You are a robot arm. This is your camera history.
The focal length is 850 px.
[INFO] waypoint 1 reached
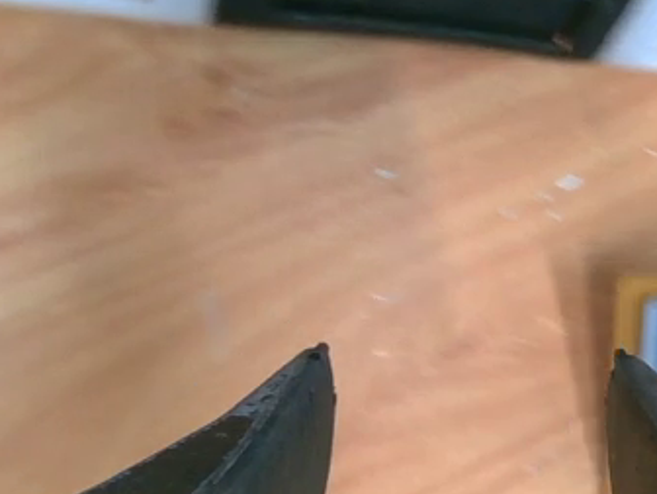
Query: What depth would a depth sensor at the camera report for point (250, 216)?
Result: 26.3 cm
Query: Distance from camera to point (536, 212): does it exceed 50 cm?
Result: nope
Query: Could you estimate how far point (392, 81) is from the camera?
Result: 27.2 cm
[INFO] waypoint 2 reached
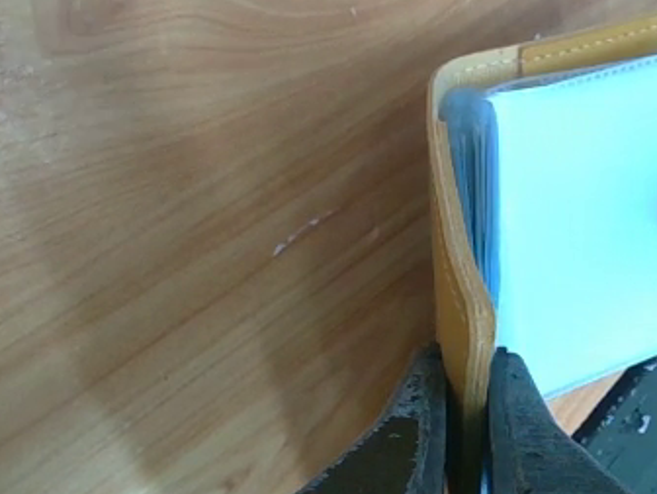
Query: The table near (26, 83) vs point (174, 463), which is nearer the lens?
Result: the table near (26, 83)
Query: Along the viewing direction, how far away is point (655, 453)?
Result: 30.3 cm
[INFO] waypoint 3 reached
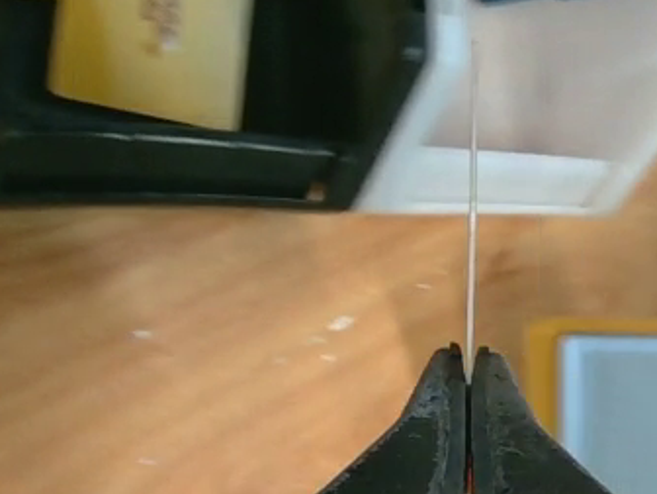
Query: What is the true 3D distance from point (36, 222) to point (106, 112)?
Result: 3.8 cm
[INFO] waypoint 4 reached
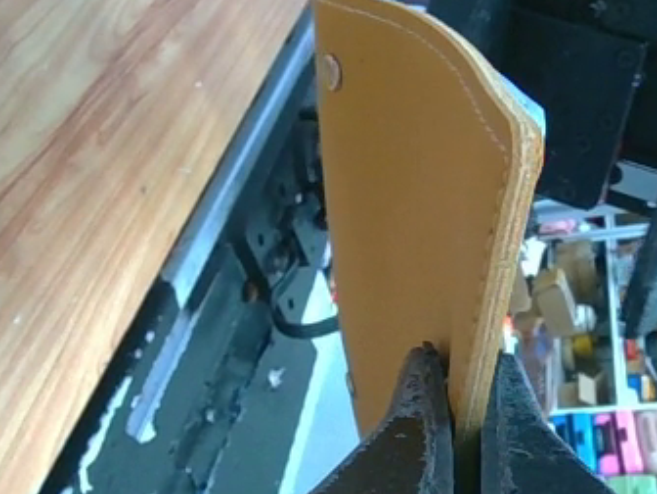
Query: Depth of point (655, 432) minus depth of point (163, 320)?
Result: 367.0 cm
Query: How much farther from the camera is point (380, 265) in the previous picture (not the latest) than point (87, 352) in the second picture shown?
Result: 16.9 cm
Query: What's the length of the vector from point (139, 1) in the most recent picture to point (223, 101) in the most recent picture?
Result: 6.9 cm
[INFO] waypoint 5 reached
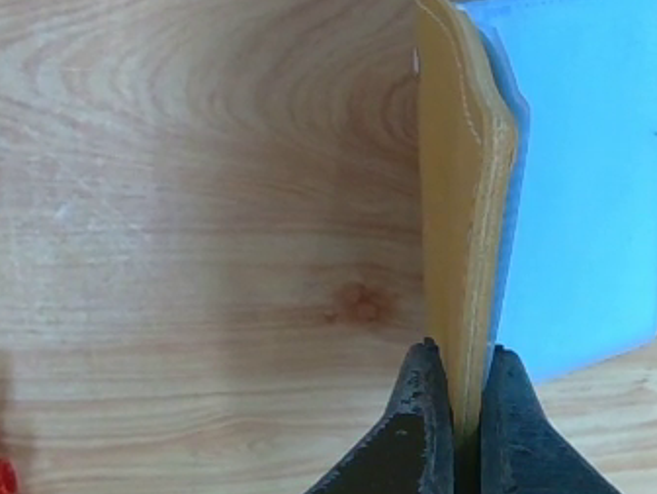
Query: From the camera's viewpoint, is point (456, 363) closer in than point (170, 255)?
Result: yep
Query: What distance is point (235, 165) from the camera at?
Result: 20.3 cm
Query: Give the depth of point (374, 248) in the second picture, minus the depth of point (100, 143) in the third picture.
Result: -4.4 cm
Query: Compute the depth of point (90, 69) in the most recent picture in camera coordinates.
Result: 19.6 cm
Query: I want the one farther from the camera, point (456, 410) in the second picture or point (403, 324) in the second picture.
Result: point (403, 324) in the second picture
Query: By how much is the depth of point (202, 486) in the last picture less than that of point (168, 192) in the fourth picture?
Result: 13.8 cm
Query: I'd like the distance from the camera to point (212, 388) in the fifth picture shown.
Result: 21.2 cm
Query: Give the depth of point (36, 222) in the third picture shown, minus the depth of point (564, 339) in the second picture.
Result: 6.5 cm
